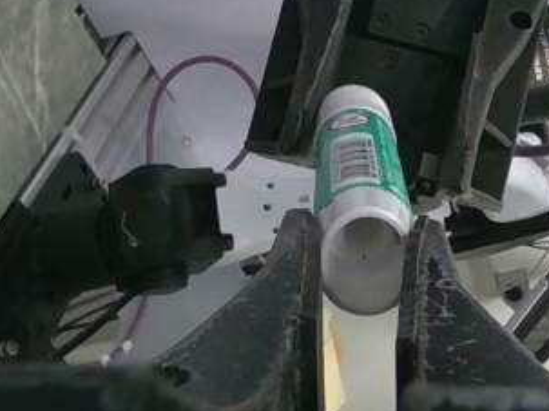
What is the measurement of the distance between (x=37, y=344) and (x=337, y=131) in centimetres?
48.6

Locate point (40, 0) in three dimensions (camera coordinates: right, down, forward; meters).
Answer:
(-0.202, -0.181, 0.716)

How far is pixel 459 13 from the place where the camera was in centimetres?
26.6

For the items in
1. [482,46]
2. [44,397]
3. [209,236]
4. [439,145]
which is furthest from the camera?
[209,236]

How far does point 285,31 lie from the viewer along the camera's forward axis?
26.9cm

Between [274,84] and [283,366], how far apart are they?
0.646ft

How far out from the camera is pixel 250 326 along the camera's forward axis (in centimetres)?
9.4

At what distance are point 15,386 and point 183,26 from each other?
0.82 m

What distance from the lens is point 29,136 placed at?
2.184 feet

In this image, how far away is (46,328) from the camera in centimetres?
62.2

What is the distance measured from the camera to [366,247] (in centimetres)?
12.3

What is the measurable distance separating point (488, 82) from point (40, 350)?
0.47m

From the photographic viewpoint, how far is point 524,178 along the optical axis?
55.5 centimetres

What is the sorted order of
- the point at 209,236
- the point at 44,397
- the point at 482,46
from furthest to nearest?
the point at 209,236 → the point at 482,46 → the point at 44,397

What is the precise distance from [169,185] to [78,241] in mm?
85

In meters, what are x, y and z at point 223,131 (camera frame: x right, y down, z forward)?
(-0.053, -0.084, 0.897)

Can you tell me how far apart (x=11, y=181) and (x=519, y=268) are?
1.813 ft

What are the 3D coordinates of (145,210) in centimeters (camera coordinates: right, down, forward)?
(-8.6, 0.3, 56.6)

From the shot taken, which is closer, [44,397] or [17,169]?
[44,397]

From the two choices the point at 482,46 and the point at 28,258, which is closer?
the point at 482,46

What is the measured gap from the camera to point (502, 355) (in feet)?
0.27

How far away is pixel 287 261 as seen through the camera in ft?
0.38

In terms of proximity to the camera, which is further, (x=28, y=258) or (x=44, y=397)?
(x=28, y=258)
